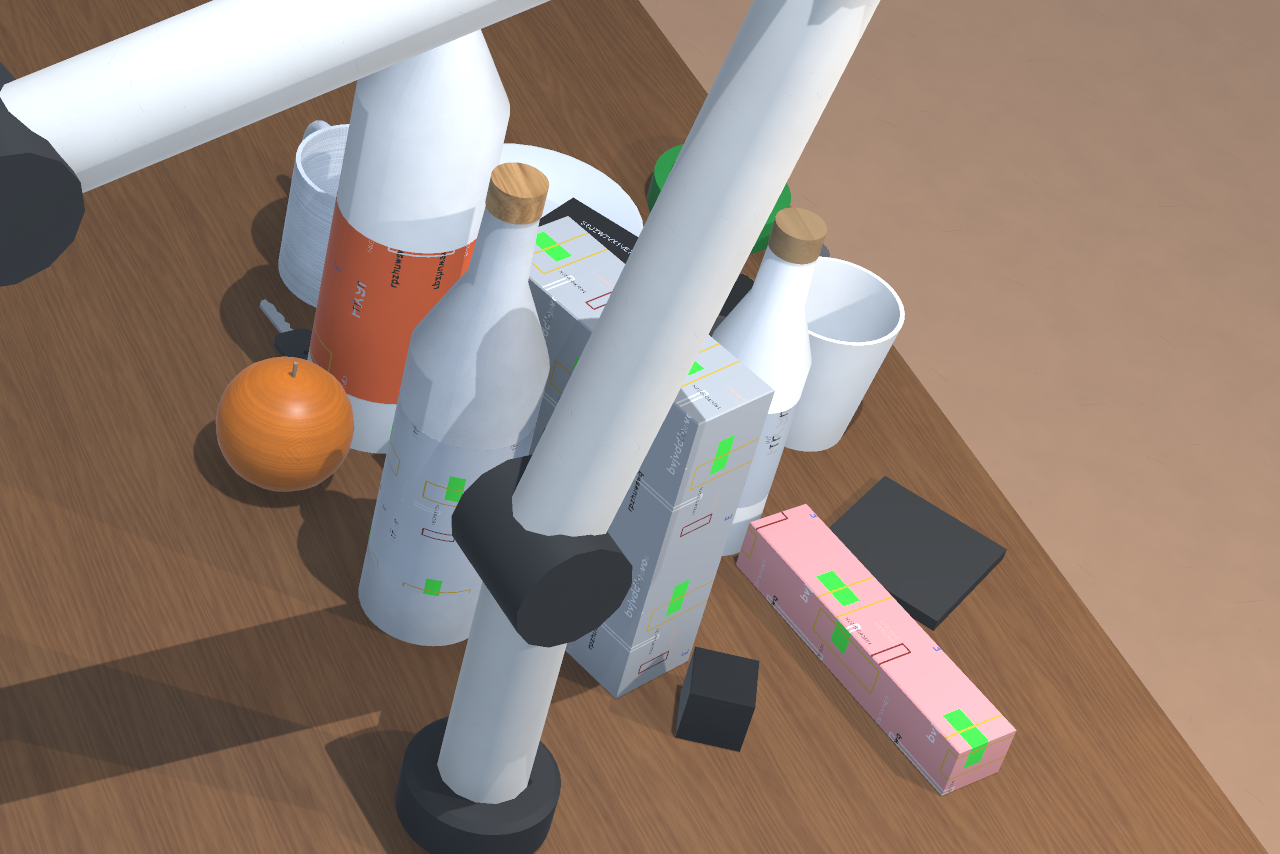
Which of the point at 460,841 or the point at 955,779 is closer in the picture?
the point at 460,841

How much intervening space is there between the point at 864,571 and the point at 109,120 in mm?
703

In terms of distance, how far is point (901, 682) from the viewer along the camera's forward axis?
1.580m

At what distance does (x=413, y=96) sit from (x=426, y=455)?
20.3 centimetres

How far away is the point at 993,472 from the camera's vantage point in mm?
2974

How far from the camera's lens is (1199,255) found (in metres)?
3.376

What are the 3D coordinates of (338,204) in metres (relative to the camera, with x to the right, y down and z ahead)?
(-0.174, -0.128, 1.606)

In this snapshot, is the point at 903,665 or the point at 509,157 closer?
the point at 903,665

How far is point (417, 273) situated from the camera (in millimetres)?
1599

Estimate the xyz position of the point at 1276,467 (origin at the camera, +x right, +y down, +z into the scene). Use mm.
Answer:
(707, 45, 3088)

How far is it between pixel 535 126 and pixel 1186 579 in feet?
3.891

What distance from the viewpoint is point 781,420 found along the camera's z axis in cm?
162.1

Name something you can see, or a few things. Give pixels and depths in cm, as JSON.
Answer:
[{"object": "block", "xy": [717, 699], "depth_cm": 153.8}, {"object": "bottle", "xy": [404, 217], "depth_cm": 157.3}]

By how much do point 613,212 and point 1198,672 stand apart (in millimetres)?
1140

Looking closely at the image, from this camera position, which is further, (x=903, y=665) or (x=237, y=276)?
(x=237, y=276)

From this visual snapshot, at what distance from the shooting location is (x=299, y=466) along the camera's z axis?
5.260 ft

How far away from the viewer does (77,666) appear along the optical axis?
1.505 meters

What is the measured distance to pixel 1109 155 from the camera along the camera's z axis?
11.496 ft
